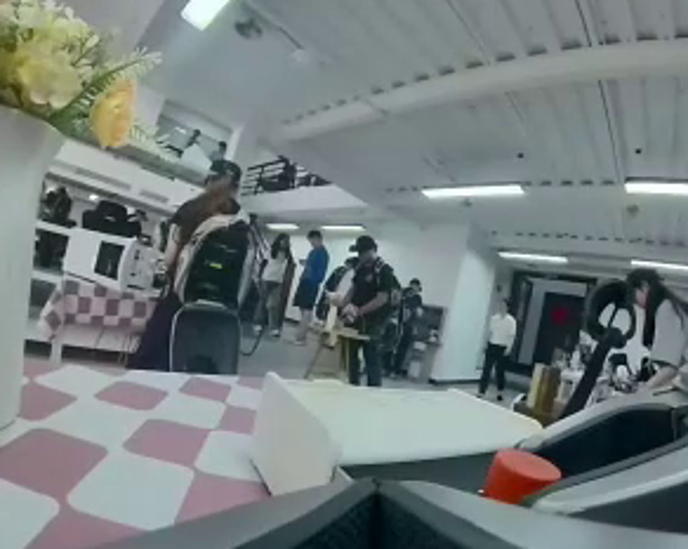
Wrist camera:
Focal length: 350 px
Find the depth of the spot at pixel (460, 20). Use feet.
I'd estimate 6.5 ft.
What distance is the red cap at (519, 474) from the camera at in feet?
Looks like 0.4 ft.
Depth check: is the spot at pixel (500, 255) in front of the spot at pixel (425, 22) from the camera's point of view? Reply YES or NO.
NO
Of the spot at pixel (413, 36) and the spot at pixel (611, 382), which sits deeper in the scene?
Probably the spot at pixel (611, 382).
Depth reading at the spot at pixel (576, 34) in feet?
Its depth is about 5.7 ft.
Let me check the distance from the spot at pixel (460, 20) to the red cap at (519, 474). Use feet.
It's about 8.7 ft.
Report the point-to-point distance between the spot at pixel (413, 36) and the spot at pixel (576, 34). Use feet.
That's roughly 3.6 ft.
